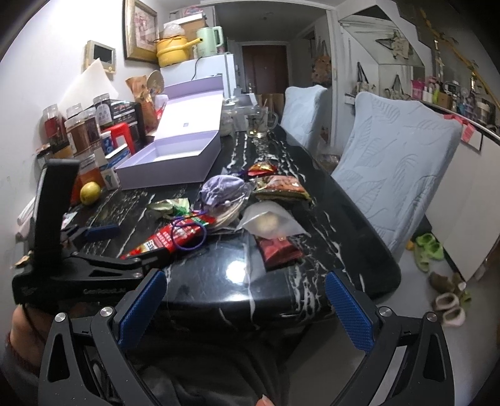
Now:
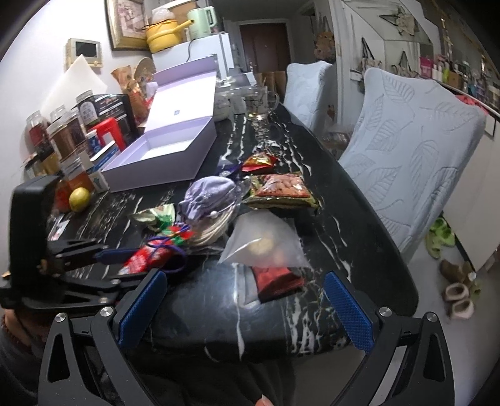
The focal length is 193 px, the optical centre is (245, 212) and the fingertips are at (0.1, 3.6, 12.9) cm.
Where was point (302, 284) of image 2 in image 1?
[300, 256]
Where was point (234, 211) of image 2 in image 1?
[244, 202]
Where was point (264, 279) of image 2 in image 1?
[270, 250]
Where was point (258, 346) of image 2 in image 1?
[267, 305]
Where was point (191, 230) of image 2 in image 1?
[208, 214]
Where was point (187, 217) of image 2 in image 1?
[205, 204]
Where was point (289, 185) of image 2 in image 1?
[288, 183]
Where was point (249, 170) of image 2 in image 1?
[254, 174]
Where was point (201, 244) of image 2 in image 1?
[216, 227]
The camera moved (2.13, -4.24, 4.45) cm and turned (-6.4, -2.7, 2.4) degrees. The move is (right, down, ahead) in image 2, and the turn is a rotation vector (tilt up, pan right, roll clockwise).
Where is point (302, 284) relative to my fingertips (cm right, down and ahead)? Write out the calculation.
In image 1: (300, 256)
Lens distortion: too large to triangulate
Estimated depth ≈ 16.4 cm
Right of the camera ≈ 5.2 cm
Down from the camera ≈ 6.7 cm
Offset = (right, down, depth) - fingertips = (5.2, 6.7, 16.4) - (0.1, 3.6, 12.9) = (5.1, 3.1, 3.5) cm
Between the fingers? no
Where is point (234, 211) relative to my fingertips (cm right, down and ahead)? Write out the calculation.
In image 1: (244, 202)
Lens distortion: small
Corrected for the turn = (244, 202) rotated by (6.4, 2.7, -2.4) degrees = (252, 180)
Shift in y = 180 - 211 = -31 px
Pixels from centre = 180 - 212 = -32 px
Depth = (focal length * move down - pixels from centre * move ahead) / shift = (193 * (-4.24) - (-32) * 4.45) / (-31) = (-818.32 - (-142.4)) / (-31) = -675.92 / (-31) = 21.8 cm
Right of the camera = (x - centre x) * depth / focal length = (234 - 245) * 21.8 / 193 = -1.2 cm
Down from the camera = (y - centre y) * depth / focal length = (211 - 212) * 21.8 / 193 = -0.1 cm
Offset = (right, down, depth) - fingertips = (-1.2, -0.1, 21.8) - (0.1, 3.6, 12.9) = (-1.3, -3.7, 8.9) cm
Between the fingers? no
